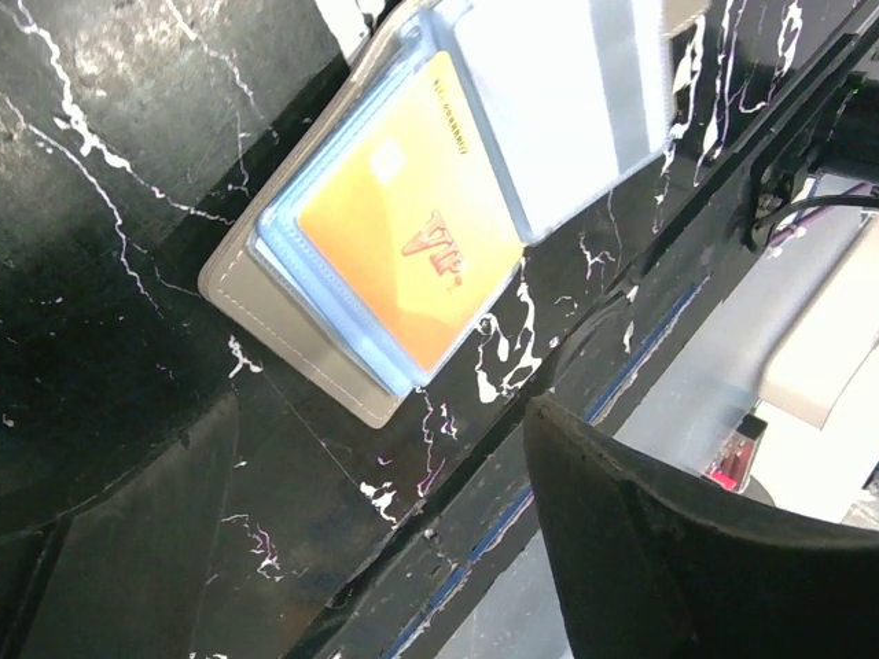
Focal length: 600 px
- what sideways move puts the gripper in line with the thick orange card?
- right by 8 mm
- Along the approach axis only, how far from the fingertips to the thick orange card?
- 41 mm
